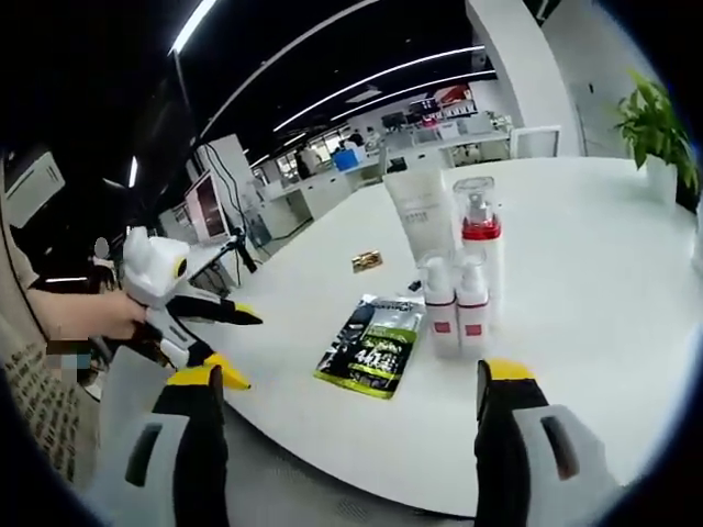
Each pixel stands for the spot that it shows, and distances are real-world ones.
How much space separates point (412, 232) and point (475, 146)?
4630 mm

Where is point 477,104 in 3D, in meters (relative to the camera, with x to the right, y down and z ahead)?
(2.857, -3.535, 3.646)

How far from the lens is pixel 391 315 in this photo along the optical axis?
0.322m

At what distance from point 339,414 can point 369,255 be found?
1.179 feet

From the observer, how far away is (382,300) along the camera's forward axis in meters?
0.365

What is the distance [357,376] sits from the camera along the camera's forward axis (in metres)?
0.250

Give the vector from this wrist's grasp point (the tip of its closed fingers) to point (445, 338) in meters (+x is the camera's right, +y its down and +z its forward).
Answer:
(0.085, 0.020, 0.080)

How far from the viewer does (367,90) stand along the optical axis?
426.0cm

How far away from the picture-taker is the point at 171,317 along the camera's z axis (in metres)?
0.192

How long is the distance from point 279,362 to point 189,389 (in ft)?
0.901

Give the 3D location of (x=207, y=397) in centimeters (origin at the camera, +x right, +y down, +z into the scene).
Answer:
(-5.4, 5.2, 6.5)

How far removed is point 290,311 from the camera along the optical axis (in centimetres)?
43.8

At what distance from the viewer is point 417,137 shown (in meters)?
3.566

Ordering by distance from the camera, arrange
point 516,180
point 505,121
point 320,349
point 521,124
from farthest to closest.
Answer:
point 521,124 > point 505,121 > point 516,180 > point 320,349

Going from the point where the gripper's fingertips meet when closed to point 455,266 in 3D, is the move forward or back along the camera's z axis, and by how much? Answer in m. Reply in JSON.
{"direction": "forward", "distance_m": 0.045}

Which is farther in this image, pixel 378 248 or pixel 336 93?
pixel 336 93

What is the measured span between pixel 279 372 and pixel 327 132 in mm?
5675

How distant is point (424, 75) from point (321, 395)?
6050 mm

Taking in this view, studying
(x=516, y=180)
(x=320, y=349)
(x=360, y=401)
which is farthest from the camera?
(x=516, y=180)

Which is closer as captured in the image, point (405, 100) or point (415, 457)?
point (415, 457)

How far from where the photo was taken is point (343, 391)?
0.241 metres

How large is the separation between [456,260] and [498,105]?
5741 millimetres

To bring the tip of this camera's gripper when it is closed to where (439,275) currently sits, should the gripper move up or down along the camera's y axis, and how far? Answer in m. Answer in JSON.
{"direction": "up", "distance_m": 0.046}

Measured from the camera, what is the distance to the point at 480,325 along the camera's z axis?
17.8cm

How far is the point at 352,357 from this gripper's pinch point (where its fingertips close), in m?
0.164

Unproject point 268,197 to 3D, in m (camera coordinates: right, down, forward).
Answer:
(-1.362, -1.130, 3.654)

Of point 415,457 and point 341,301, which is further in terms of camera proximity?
point 341,301
